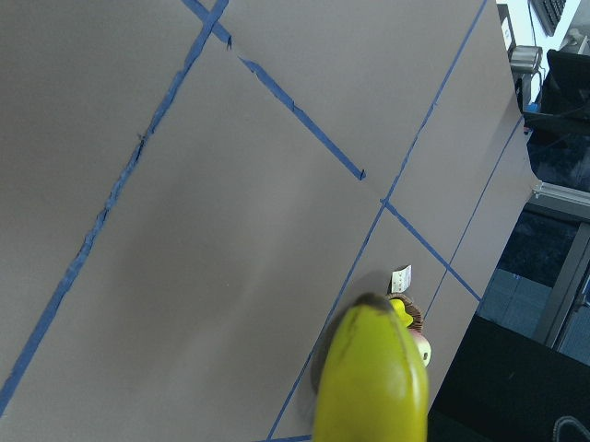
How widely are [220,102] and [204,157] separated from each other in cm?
5.1

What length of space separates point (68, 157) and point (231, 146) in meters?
0.145

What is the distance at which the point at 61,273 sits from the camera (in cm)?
32.1

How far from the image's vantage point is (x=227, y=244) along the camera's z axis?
1.438 ft

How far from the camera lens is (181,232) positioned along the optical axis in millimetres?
390

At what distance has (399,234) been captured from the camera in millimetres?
731

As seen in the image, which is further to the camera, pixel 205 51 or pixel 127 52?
pixel 205 51

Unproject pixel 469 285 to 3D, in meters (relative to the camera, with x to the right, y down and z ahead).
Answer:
(0.469, 0.168, 1.155)

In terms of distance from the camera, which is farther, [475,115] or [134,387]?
[475,115]

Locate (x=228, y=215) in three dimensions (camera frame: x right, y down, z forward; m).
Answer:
(-0.067, -0.008, 0.427)

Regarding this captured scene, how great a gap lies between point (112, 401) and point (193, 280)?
0.131 meters

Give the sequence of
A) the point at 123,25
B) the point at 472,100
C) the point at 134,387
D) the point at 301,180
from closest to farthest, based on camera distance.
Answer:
the point at 123,25
the point at 134,387
the point at 301,180
the point at 472,100

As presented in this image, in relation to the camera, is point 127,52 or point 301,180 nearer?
point 127,52

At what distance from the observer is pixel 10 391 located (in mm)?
320

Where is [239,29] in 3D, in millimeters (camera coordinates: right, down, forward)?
(-48, -167, 368)

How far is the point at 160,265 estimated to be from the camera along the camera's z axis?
0.385m

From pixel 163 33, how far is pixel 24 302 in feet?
0.727

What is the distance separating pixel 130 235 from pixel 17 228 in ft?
0.274

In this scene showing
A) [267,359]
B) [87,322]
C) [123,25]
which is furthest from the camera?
[267,359]

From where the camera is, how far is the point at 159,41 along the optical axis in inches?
12.58

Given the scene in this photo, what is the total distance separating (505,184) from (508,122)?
198mm

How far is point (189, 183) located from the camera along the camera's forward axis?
38.0 centimetres

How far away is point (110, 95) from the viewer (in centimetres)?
30.6
